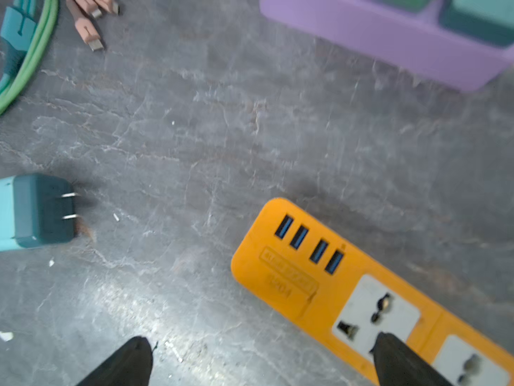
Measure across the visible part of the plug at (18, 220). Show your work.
Physical span ≈ 4.1 cm
Edge pixels: (13, 176), (22, 249)
Apparent span = √((22 - 13)² + (249 - 176)²) = 74 px
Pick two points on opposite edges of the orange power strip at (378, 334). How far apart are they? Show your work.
Physical span ≈ 4.9 cm
Edge pixels: (355, 369), (412, 286)
Apparent span = √((412 - 355)² + (369 - 286)²) = 101 px
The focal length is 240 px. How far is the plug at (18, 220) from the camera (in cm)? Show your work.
Distance = focal length · physical span / apparent span = 240 · 4.1 / 74 = 13.3 cm
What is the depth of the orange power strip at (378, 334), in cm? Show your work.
Distance = focal length · physical span / apparent span = 240 · 4.9 / 101 = 11.6 cm
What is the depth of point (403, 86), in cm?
16.0
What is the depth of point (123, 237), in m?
0.16
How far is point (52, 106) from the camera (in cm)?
17.0
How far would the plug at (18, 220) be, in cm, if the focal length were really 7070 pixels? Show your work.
Distance = focal length · physical span / apparent span = 7070 · 4.1 / 74 = 391.7 cm
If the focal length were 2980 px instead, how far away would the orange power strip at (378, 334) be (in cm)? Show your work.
Distance = focal length · physical span / apparent span = 2980 · 4.9 / 101 = 144.6 cm
